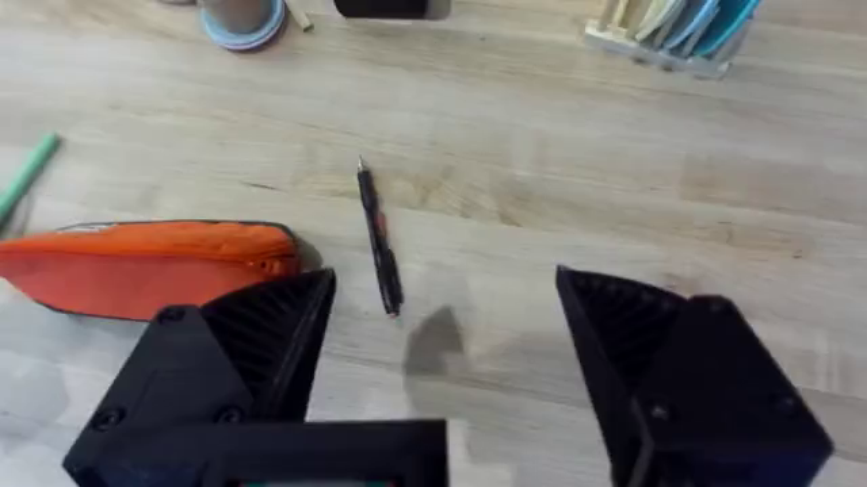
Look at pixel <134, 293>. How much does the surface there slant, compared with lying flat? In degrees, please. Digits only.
53
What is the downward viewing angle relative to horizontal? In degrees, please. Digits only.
76
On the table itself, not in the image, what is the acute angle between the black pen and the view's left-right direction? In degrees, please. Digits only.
77
